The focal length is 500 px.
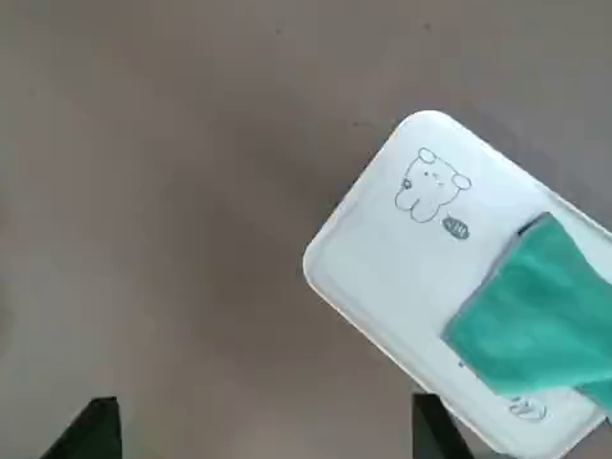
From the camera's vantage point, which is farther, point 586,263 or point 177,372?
point 177,372

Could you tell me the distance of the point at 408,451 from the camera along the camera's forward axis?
51.4 cm

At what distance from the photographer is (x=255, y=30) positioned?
530 mm

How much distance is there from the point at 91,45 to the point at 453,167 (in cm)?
46.2

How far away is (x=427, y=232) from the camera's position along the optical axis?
487 millimetres

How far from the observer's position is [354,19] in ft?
1.61

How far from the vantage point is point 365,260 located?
1.678ft

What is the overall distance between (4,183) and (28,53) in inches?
7.22

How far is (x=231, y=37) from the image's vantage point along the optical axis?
0.54 m

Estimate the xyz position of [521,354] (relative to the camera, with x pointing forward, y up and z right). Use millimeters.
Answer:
(440, -110, 190)

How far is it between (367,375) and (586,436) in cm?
20.6

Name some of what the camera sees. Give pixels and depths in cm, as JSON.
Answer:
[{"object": "cloth", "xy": [565, 337], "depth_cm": 41.6}]

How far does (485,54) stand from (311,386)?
1.250ft

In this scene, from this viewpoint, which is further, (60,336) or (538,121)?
(60,336)

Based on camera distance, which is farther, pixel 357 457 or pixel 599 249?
pixel 357 457

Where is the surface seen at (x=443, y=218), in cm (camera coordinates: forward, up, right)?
(48.0, 1.1, 13.2)

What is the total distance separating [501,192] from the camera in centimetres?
45.9

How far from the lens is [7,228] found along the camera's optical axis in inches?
27.25
